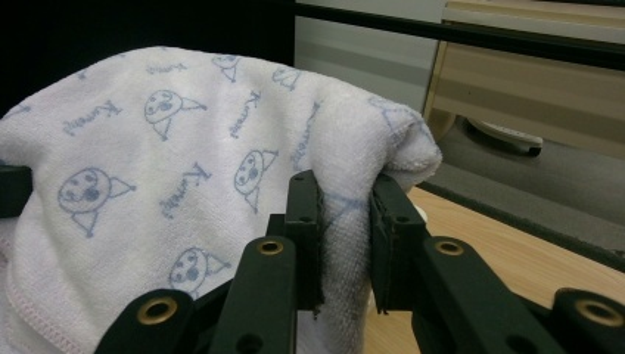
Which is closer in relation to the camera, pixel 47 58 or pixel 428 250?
pixel 428 250

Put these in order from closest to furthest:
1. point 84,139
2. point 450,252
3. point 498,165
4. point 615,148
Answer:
point 450,252
point 84,139
point 615,148
point 498,165

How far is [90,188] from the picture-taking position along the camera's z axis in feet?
0.45

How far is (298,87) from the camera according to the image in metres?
0.14

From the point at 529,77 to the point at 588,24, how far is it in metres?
0.20

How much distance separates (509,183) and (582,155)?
56.5 cm

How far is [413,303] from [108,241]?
0.12 metres

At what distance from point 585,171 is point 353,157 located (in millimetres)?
1995

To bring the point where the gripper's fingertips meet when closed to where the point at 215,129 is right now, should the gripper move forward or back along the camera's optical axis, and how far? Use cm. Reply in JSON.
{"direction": "forward", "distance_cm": 4.0}

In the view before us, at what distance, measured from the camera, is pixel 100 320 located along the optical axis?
10.9cm

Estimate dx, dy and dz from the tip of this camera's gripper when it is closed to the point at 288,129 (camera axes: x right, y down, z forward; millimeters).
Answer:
(-18, -26, 16)

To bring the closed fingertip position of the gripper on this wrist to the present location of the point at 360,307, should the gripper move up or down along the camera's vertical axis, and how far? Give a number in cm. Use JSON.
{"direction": "down", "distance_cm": 3.0}

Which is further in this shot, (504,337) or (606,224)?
(606,224)

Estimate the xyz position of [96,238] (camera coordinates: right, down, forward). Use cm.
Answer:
(-8.5, 2.4, 12.5)

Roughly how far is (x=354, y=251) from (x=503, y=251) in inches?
15.52

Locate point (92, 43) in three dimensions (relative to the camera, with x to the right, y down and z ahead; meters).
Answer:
(-0.588, -0.356, 0.851)

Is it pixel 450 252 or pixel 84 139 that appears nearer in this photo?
pixel 450 252

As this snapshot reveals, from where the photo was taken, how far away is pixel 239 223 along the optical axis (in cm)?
12.1

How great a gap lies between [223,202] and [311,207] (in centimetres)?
5.8

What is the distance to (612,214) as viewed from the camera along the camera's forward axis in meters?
1.33

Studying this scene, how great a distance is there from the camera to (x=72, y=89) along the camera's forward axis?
156 millimetres

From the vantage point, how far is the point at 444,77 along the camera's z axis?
1.29 m

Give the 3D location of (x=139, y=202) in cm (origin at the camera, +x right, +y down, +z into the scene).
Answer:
(-7.2, 1.1, 13.3)

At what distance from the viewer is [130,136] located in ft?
0.50

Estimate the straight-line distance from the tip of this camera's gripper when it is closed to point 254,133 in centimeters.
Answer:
5.4

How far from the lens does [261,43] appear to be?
1.30m

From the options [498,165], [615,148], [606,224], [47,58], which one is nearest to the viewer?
[47,58]
